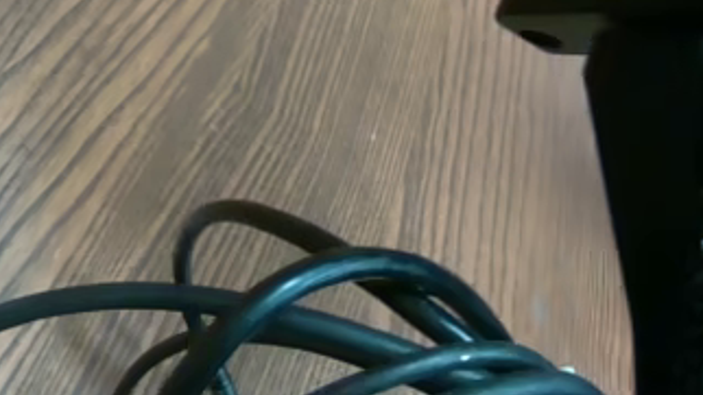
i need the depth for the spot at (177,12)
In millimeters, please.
Roughly 284 mm.
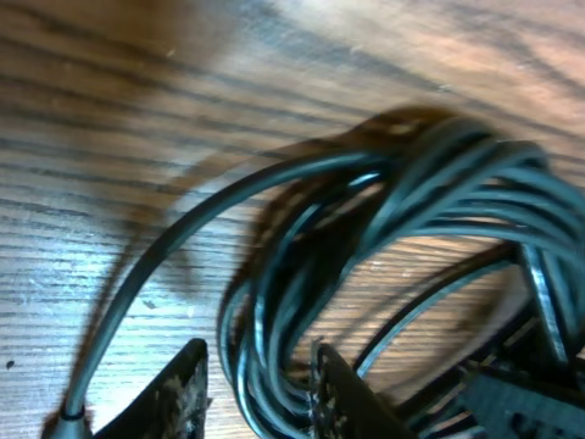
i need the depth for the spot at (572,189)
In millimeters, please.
Roughly 107 mm.
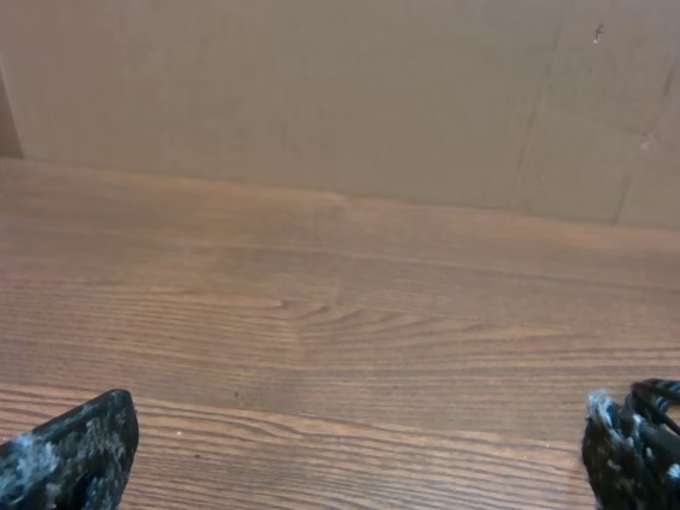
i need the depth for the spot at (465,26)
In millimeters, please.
Roughly 505 mm.
